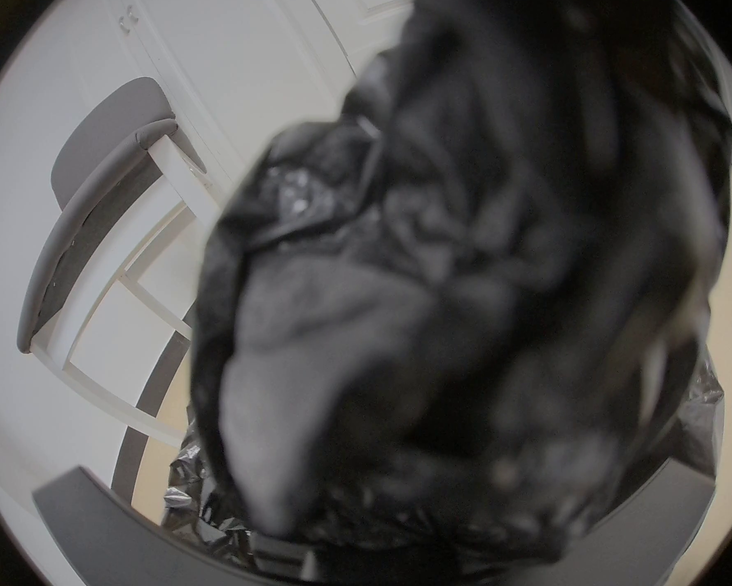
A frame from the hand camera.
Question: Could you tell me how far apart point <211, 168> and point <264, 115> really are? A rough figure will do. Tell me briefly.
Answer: The actual distance between point <211, 168> and point <264, 115> is close to 22 cm.

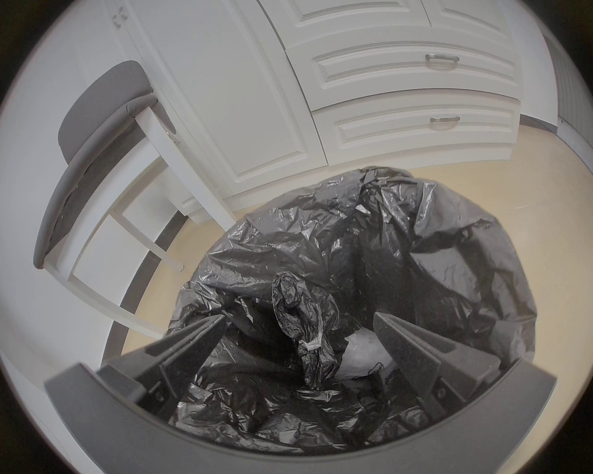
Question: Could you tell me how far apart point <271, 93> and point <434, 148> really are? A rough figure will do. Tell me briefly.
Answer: The actual distance between point <271, 93> and point <434, 148> is close to 53 cm.

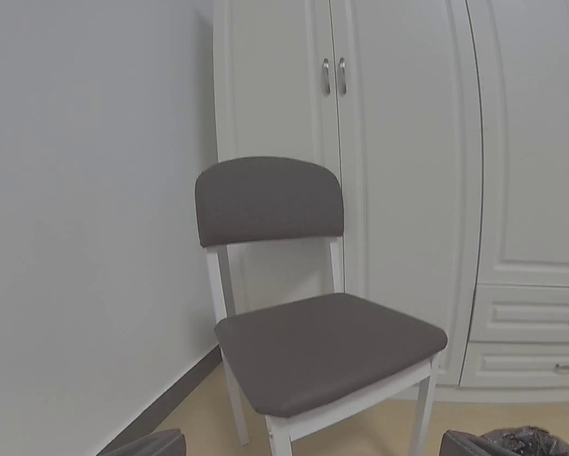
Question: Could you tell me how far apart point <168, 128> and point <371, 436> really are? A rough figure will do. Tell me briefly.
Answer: The actual distance between point <168, 128> and point <371, 436> is close to 127 cm.

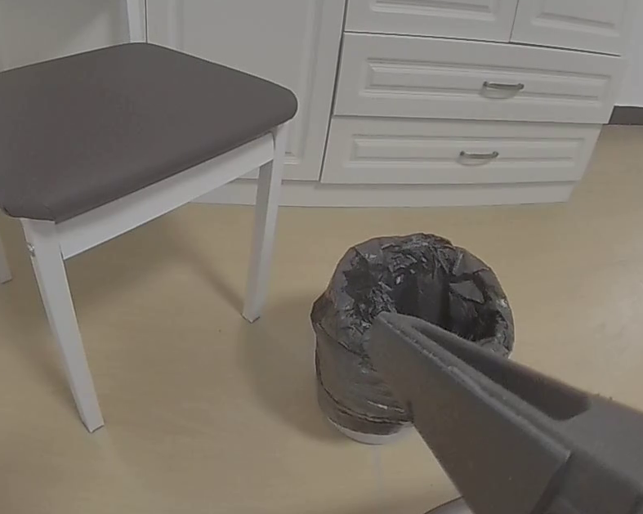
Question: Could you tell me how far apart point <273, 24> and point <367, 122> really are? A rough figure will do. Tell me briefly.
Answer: The actual distance between point <273, 24> and point <367, 122> is close to 31 cm.

